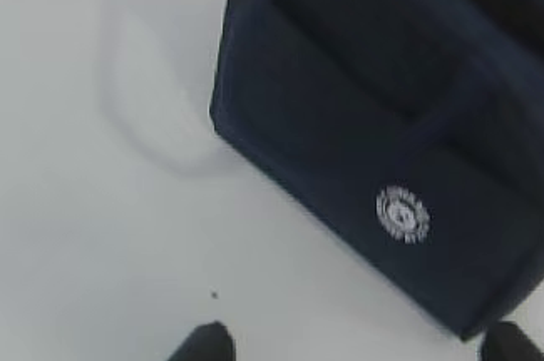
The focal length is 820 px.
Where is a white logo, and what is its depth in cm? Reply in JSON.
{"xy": [402, 213], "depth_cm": 42.3}
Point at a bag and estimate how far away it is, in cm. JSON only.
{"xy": [444, 66], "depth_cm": 34.9}
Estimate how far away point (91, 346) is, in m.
0.450
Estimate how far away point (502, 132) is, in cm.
34.7
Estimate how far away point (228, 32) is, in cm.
43.1
